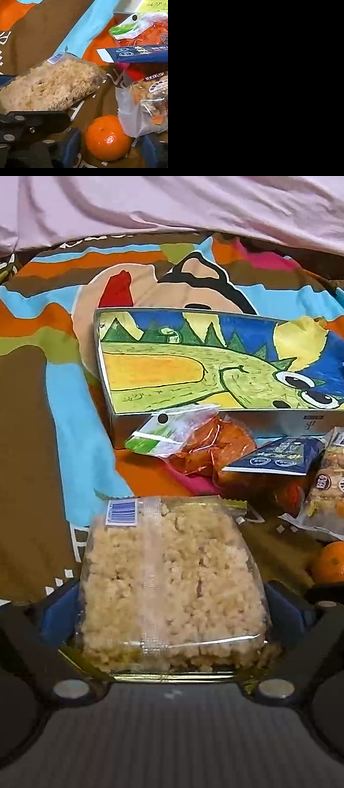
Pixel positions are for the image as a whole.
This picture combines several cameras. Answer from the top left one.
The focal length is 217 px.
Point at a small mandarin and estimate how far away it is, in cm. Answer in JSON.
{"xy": [108, 137], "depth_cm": 13.9}
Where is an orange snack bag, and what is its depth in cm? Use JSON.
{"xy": [148, 35], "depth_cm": 22.8}
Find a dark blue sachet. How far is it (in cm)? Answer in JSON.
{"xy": [154, 53], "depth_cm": 17.6}
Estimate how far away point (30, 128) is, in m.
0.143
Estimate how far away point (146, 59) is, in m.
0.170
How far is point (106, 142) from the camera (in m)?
0.139
